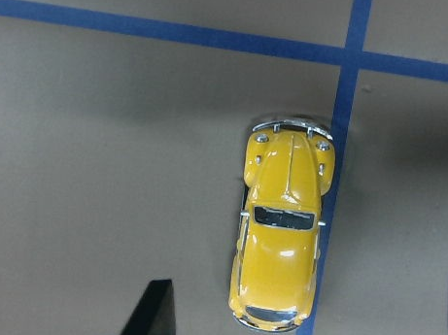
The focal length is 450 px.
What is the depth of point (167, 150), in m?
0.255
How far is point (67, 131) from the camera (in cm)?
25.3
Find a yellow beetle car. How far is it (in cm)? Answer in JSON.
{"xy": [291, 151], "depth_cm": 23.0}
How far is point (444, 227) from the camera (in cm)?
26.1
